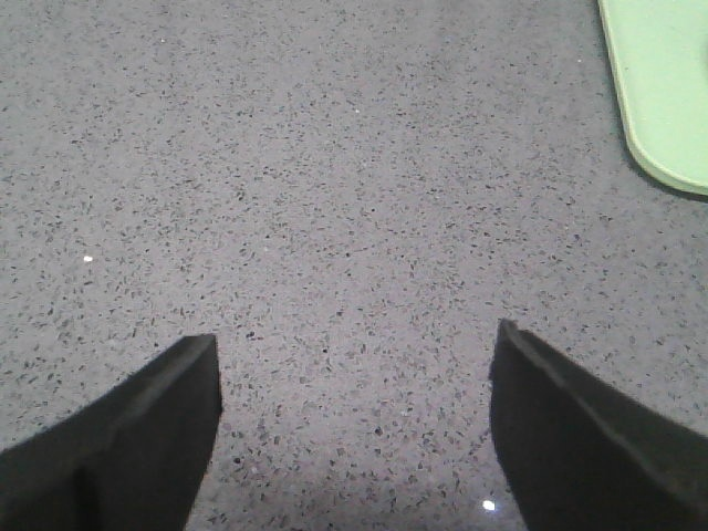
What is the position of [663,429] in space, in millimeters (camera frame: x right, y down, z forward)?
(42, 26, 75)

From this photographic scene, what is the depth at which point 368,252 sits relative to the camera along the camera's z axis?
0.874 ft

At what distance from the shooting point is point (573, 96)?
0.357m

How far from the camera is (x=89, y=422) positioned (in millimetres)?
76

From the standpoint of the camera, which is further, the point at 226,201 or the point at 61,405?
the point at 226,201

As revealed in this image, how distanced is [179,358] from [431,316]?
165 millimetres

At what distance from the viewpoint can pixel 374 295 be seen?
0.829 ft

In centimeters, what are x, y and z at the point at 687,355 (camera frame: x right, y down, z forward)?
(15.3, 5.3, 25.1)

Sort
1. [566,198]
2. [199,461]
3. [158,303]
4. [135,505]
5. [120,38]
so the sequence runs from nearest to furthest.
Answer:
1. [135,505]
2. [199,461]
3. [158,303]
4. [566,198]
5. [120,38]

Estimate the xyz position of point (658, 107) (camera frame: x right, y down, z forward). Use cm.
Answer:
(19.8, -8.7, 35.7)

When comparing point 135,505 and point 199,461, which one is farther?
point 199,461

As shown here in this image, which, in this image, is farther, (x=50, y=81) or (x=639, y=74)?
(x=639, y=74)

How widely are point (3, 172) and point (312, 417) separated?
0.655 feet

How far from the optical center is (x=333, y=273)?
0.257 metres

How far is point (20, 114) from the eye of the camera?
29.9 cm

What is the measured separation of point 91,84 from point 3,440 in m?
0.205

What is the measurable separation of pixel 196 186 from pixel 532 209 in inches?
7.04

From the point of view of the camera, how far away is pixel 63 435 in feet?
0.240

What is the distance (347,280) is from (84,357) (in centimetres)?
11.5

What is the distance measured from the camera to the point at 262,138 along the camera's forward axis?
12.06 inches

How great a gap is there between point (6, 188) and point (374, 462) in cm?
21.9

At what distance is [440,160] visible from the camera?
12.17 inches

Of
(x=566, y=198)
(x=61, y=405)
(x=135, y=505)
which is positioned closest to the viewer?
(x=135, y=505)
